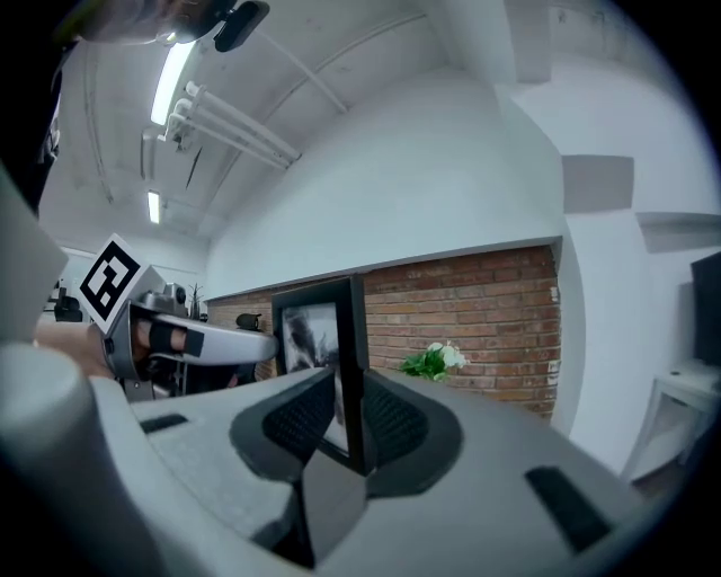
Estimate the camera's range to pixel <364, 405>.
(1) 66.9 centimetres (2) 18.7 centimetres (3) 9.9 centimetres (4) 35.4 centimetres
3
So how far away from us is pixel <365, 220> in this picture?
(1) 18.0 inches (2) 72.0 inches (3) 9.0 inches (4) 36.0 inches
4
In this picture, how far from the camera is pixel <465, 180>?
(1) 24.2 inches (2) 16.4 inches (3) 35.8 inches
1
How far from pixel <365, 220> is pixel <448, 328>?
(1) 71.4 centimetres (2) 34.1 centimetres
1
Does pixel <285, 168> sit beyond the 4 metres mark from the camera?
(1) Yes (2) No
2
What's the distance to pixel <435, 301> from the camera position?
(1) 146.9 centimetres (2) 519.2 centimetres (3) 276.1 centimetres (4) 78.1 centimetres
4
